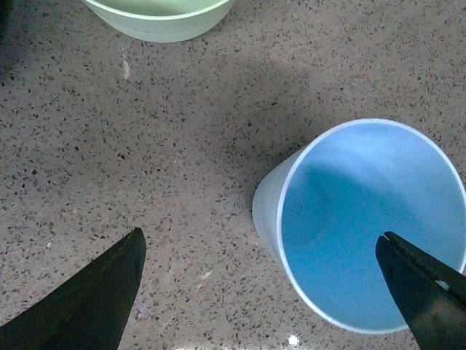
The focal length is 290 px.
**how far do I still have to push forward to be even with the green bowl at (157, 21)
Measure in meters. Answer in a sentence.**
Measured along the approach axis, the fingertips are short of the green bowl at (157, 21) by 0.078 meters.

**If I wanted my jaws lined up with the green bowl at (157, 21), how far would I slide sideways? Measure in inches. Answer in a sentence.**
Measured sideways from the fingers, the position of the green bowl at (157, 21) is 1.7 inches to the left.

